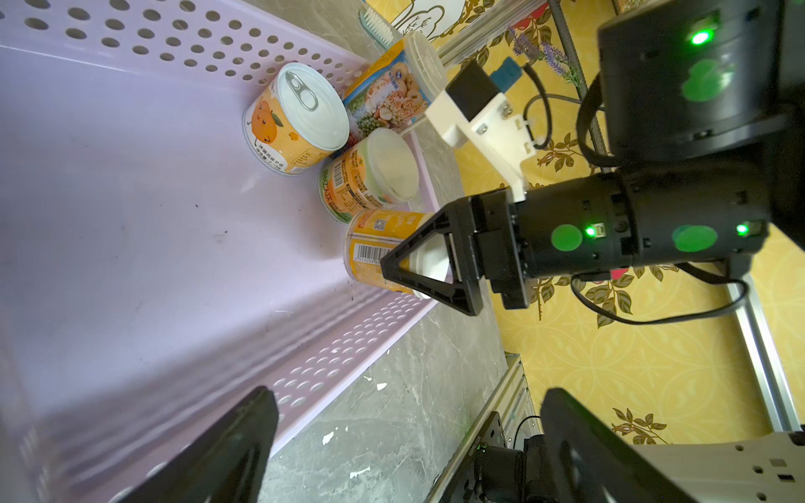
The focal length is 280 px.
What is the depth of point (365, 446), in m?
0.28
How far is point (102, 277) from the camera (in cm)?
16.5
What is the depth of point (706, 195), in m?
0.13
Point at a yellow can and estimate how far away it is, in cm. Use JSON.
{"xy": [294, 119], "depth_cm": 23.3}
